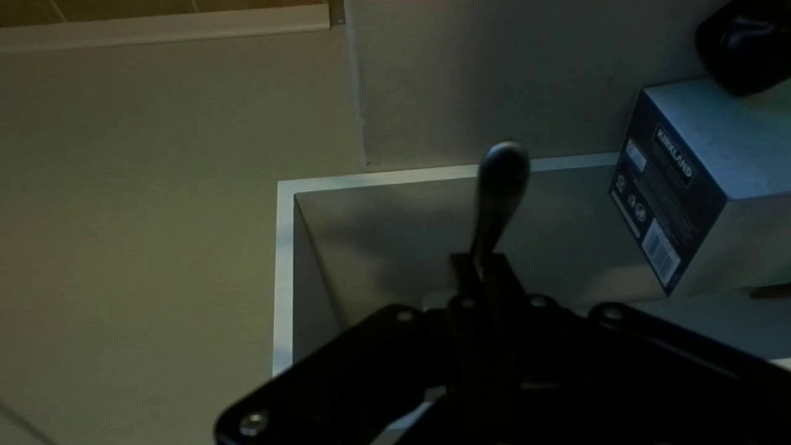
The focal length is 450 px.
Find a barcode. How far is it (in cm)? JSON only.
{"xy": [657, 248], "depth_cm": 33.7}
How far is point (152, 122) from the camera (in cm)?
90.9
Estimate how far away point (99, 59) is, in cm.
102.2
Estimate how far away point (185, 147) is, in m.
0.87
